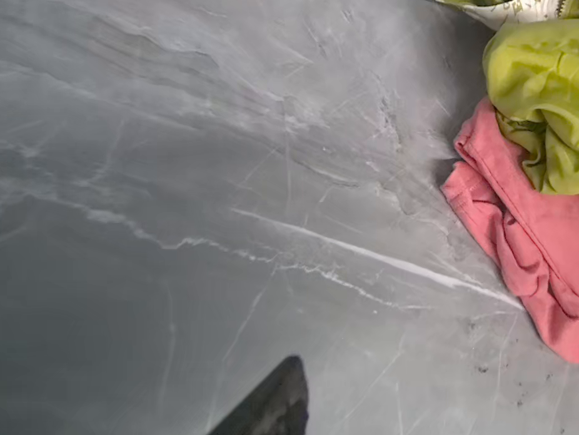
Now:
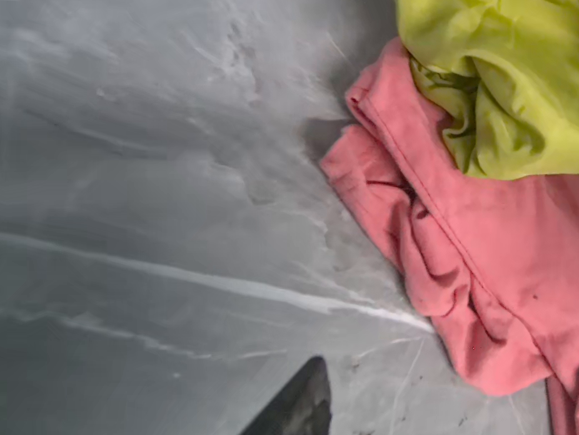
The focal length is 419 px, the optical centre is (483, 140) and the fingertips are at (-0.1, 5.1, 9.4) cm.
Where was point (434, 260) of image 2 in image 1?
[521, 255]
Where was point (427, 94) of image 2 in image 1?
[509, 136]
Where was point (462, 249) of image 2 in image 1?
[542, 248]
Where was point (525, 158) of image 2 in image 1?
out of view
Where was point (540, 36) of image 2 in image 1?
out of view
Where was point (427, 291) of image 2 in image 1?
[518, 276]
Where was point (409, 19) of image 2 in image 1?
[495, 87]
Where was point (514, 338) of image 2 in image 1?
out of view
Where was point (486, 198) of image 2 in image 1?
[557, 210]
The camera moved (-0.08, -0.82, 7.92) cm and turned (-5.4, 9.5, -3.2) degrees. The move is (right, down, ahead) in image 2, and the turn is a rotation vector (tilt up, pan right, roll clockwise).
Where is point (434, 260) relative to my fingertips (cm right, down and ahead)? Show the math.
Match in image 1: (521, 255)
Lens distortion: small
With the camera's turn undone = (521, 255) rotated by (5.4, -9.5, 3.2) degrees = (446, 213)
Disparity in y = 213 - 260 = -47 px
Pixels from centre = 213 - 140 = 73 px
Depth = (focal length × move down - pixels from centre × move ahead) / disparity = (419 × (-0.82) - 73 × 7.92) / (-47) = (-343.58 - 578.16) / (-47) = -921.74 / (-47) = 19.6 cm
Right of the camera ≈ -2.3 cm
Down from the camera ≈ 5.3 cm
Offset = (right, down, depth) - fingertips = (-2.3, 5.3, 19.6) - (-0.1, 5.1, 9.4) = (-2.2, 0.2, 10.2) cm
Would the fingertips close on that exact spot? no
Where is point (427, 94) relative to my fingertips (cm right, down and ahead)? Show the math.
Match in image 1: (509, 136)
Lens distortion: small
With the camera's turn undone = (509, 136) rotated by (5.4, -9.5, 3.2) degrees = (441, 96)
Disparity in x = 441 - 427 = 14 px
Pixels from centre = 441 - 483 = -42 px
Depth = (focal length × move right - pixels from centre × move ahead) / disparity = (419 × (-0.08) - (-42) × 7.92) / 14 = (-33.52 - (-332.64)) / 14 = 299.12 / 14 = 21.4 cm
Right of the camera ≈ -2.9 cm
Down from the camera ≈ -2.2 cm
Offset = (right, down, depth) - fingertips = (-2.9, -2.2, 21.4) - (-0.1, 5.1, 9.4) = (-2.8, -7.3, 12.0) cm
Would the fingertips close on that exact spot? no
